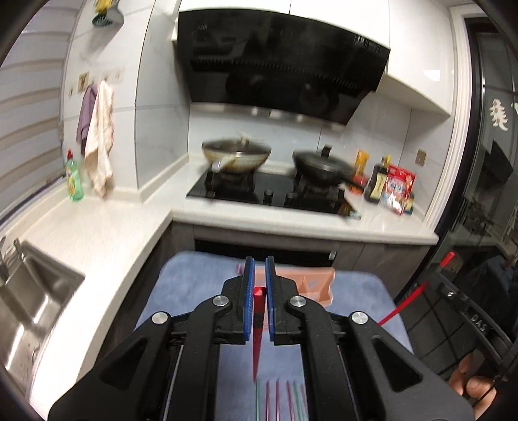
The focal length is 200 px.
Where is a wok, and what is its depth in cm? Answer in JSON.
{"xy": [236, 155], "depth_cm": 76.8}
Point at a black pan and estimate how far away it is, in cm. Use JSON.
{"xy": [320, 165], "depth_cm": 79.9}
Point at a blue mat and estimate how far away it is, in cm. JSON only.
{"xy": [194, 272], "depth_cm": 50.9}
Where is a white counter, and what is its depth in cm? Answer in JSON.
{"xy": [97, 233], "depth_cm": 47.2}
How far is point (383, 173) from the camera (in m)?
0.912
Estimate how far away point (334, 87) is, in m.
0.792
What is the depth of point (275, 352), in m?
0.345
